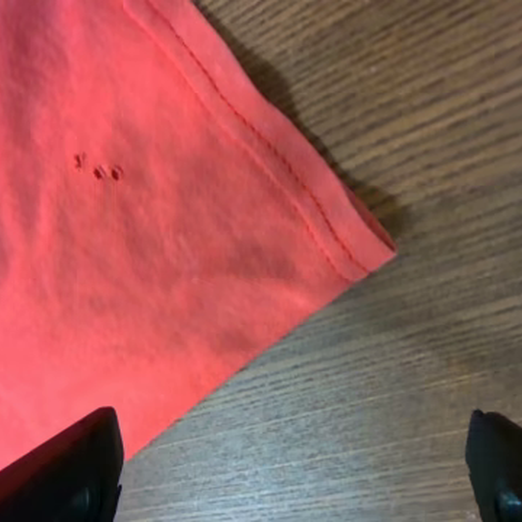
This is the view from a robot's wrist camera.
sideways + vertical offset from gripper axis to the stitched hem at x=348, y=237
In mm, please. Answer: Move the gripper 12 mm right and 23 mm up.
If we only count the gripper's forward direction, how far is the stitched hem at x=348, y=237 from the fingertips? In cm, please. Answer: 4.9 cm.
